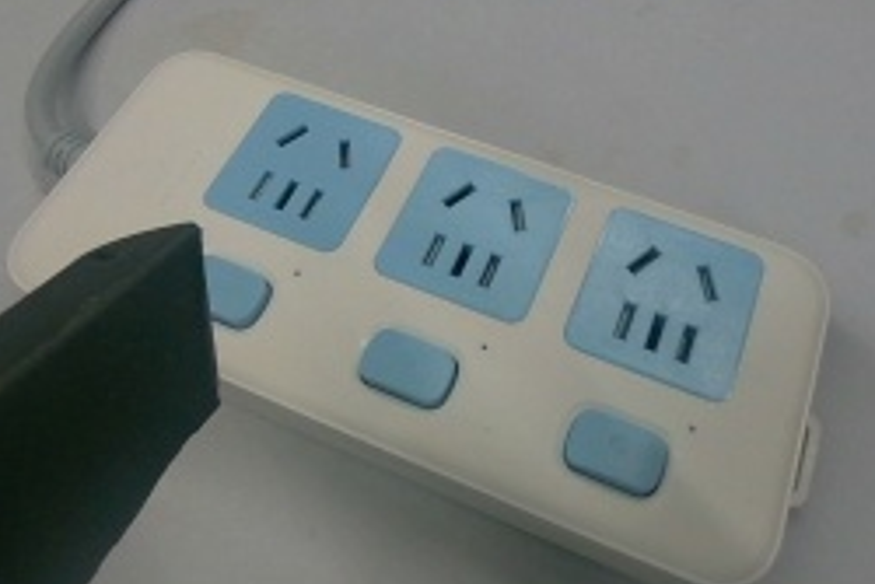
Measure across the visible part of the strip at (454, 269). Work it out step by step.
Physical size: about 6.9 cm
Opposite edges: (375, 448), (507, 151)
Size in pixels = sqrt((507 - 375)^2 + (448 - 151)^2) = 325 px
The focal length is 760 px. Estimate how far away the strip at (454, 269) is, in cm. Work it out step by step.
Depth = focal length * physical size / size in pixels = 760 * 6.9 / 325 = 16.1 cm
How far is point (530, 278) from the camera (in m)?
0.156
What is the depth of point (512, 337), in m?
0.150
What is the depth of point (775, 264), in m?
0.159
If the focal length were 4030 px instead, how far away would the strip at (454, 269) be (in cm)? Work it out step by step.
Depth = focal length * physical size / size in pixels = 4030 * 6.9 / 325 = 85.6 cm
